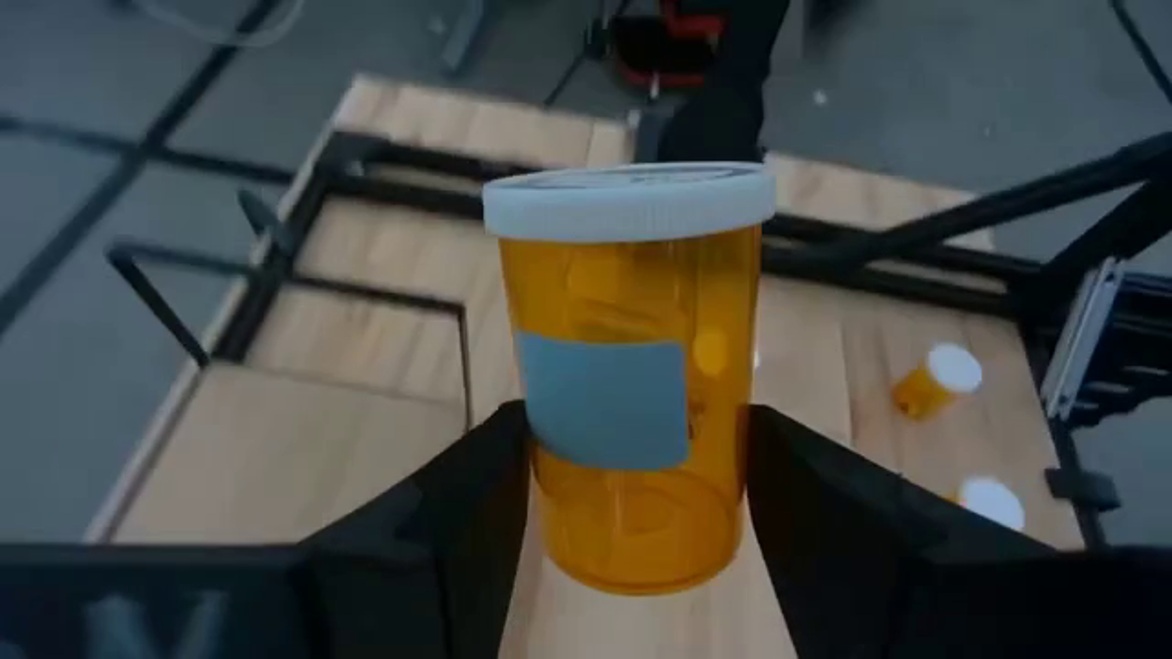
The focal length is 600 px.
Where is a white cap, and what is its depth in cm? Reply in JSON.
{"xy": [665, 200], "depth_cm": 7.5}
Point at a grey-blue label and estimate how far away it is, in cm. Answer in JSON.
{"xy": [605, 387], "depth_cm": 8.6}
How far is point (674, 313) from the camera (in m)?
0.082
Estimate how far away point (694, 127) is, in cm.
46.8
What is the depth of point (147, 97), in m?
1.797
